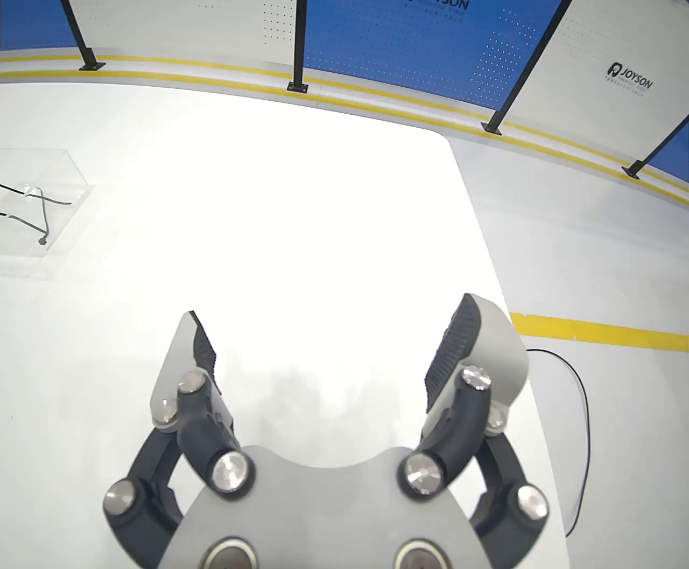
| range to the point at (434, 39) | 61.5 inches |
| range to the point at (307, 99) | 71.0 inches |
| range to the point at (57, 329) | 7.2 inches |
